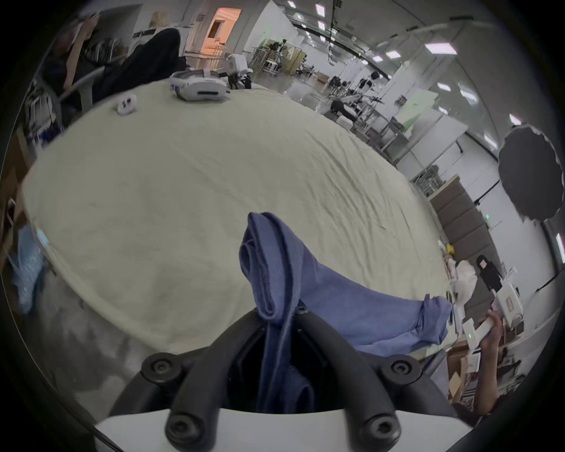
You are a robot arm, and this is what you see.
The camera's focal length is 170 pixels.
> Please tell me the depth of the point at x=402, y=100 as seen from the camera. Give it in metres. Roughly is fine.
3.39 m.
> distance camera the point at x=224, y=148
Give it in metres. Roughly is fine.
0.33 m.
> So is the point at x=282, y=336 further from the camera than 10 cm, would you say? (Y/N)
N.
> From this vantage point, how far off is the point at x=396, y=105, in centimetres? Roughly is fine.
359 cm.
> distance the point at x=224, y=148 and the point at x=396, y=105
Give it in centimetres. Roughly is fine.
624 cm.
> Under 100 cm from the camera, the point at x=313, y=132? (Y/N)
Y.
